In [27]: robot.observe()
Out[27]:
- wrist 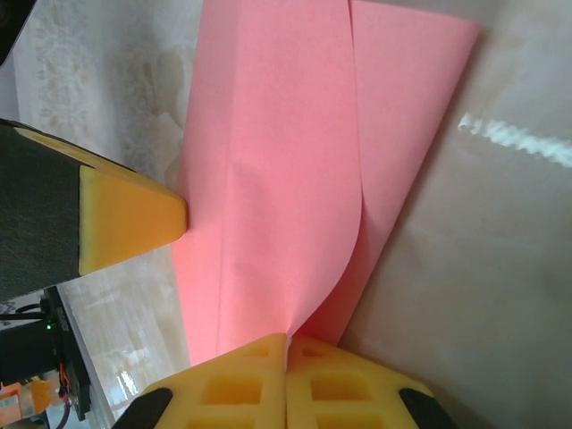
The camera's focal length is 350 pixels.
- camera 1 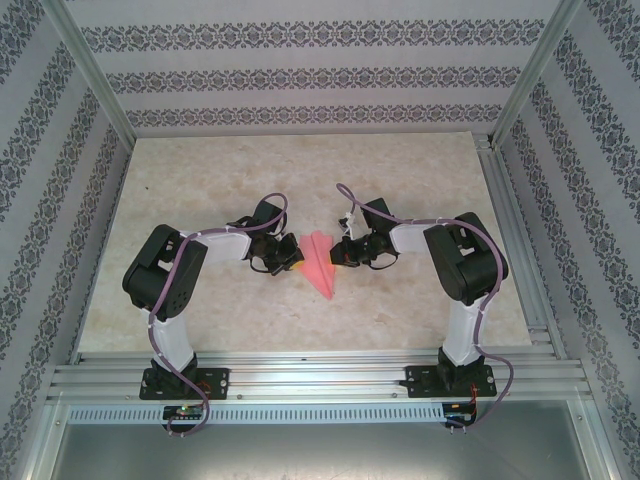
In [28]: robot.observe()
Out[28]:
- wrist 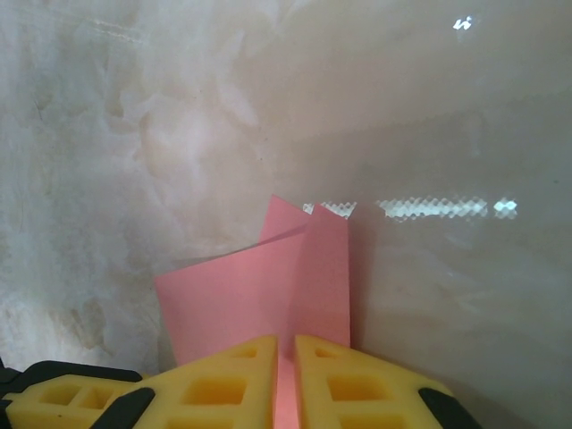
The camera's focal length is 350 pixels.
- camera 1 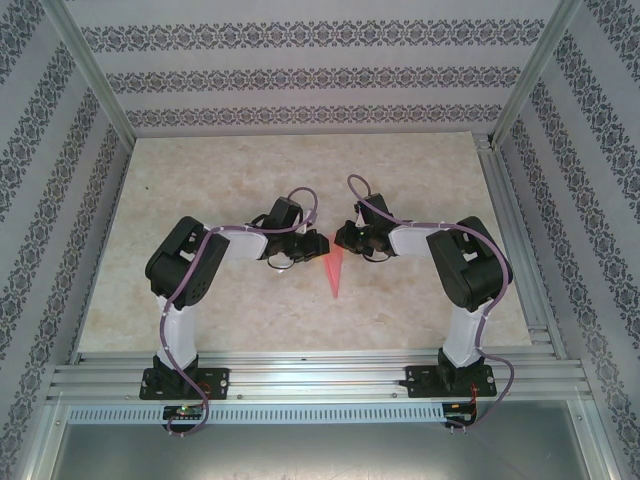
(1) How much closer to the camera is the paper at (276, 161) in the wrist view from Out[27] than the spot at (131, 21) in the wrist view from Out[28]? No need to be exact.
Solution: 36 mm.
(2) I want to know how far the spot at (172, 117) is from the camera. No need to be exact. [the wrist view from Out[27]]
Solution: About 136 mm.
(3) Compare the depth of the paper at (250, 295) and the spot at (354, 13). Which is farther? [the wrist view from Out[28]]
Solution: The paper at (250, 295).
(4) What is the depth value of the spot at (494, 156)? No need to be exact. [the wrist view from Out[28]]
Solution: About 62 mm.
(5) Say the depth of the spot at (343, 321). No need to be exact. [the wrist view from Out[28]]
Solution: About 84 mm.
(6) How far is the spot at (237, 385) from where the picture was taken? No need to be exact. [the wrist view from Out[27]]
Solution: About 71 mm.
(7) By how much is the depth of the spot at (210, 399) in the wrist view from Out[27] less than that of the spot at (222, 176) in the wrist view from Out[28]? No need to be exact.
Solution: 39 mm.
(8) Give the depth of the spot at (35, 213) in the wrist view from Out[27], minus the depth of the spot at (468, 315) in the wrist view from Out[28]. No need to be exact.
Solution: 27 mm.
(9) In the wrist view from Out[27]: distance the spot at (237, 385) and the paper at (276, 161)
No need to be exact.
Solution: About 51 mm.
